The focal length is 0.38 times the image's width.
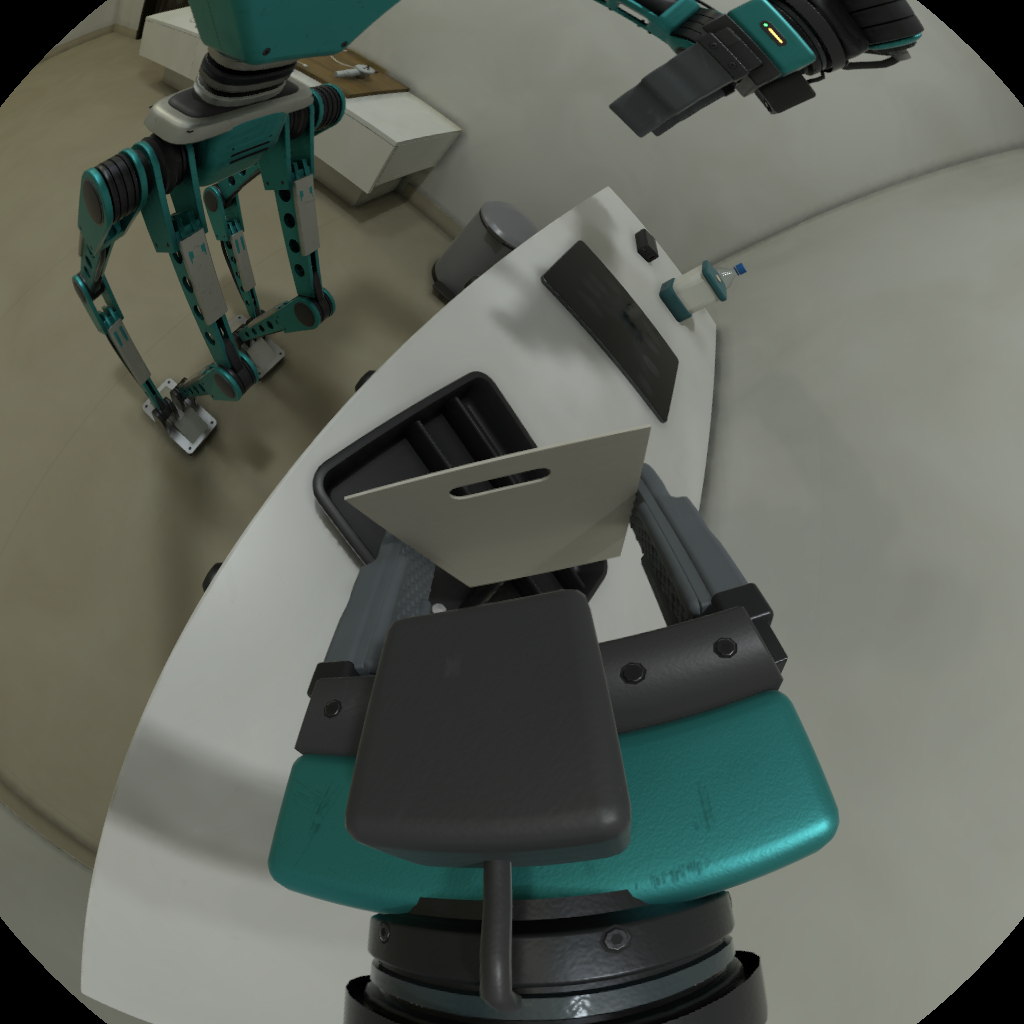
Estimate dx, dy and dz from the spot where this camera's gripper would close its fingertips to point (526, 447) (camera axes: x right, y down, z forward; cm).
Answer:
(0.7, -5.3, 14.4)

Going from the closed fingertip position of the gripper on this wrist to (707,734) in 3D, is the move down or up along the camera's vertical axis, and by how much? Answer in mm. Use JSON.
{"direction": "down", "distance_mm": 31}

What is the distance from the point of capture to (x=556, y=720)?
3.8 cm

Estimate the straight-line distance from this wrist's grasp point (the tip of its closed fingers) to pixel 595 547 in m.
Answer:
0.05

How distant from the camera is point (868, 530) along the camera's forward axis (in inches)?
12.03

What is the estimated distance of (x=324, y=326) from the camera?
3.350ft

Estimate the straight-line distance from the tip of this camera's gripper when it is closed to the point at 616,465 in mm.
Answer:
56

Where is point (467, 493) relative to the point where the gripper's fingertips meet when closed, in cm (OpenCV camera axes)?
(-3.4, -1.5, 10.3)

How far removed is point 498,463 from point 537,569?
0.11 m

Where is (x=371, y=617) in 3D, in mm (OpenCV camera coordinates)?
(-41, 31, 108)

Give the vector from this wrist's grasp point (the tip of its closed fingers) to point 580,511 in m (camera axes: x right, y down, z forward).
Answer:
(0.020, -0.003, -0.019)

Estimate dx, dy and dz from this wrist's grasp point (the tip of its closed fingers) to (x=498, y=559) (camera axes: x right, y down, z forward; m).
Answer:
(-0.011, 0.019, 0.019)

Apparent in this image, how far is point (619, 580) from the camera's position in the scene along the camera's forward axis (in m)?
0.38

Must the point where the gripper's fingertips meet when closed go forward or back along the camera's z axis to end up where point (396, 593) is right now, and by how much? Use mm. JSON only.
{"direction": "back", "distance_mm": 40}

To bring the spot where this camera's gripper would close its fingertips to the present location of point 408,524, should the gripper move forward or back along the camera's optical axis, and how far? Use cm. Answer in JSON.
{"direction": "back", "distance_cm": 3.2}

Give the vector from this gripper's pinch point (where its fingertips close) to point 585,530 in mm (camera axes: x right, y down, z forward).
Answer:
(26, 5, 1)

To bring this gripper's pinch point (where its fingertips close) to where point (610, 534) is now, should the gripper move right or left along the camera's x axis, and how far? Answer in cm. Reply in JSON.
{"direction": "right", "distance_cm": 3.9}

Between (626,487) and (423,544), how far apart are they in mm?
76

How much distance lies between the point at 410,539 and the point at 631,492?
80 mm

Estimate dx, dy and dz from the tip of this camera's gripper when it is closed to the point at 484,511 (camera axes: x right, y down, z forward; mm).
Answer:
(-13, -3, -32)
